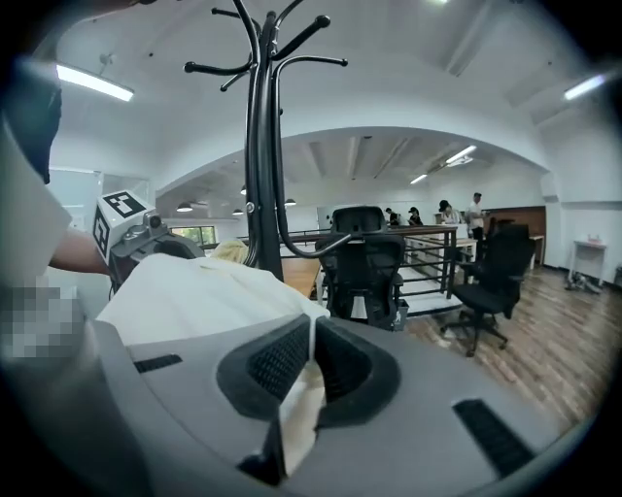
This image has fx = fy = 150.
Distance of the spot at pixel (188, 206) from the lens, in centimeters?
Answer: ~390.8 cm.
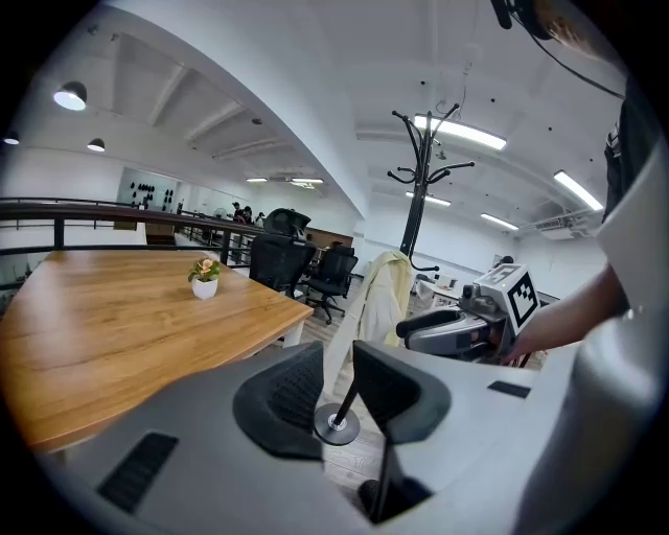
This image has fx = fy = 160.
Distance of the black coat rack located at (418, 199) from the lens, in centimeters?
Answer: ~52.8 cm.
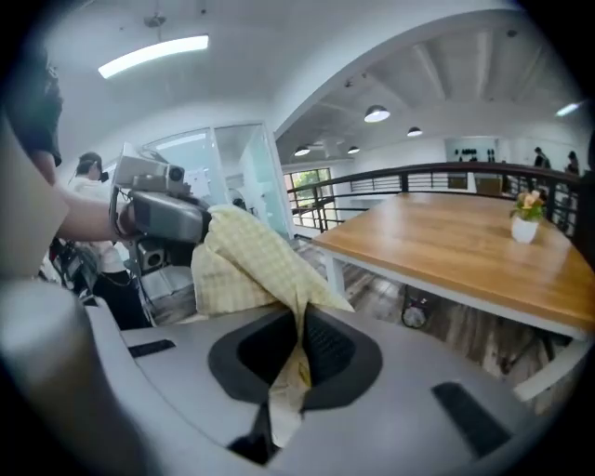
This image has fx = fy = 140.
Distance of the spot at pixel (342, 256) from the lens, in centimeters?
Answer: ~45.5 cm.
